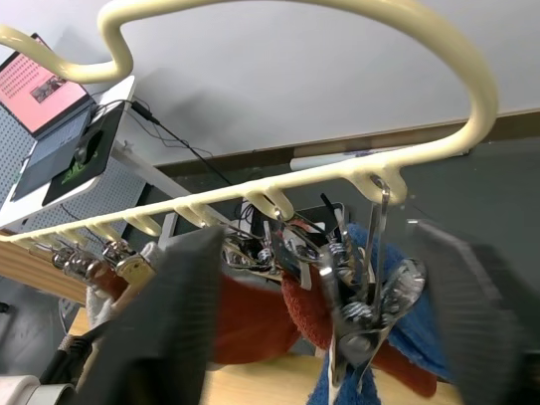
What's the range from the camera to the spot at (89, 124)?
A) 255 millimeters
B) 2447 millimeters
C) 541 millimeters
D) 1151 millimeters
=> D
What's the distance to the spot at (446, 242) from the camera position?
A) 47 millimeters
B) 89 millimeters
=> B
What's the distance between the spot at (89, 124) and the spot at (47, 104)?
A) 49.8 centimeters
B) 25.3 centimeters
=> B
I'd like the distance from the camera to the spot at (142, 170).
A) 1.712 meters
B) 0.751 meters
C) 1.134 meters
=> C
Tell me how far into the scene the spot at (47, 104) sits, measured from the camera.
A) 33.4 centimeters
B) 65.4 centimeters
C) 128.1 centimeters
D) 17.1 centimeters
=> C
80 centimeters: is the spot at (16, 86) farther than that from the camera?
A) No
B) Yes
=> B
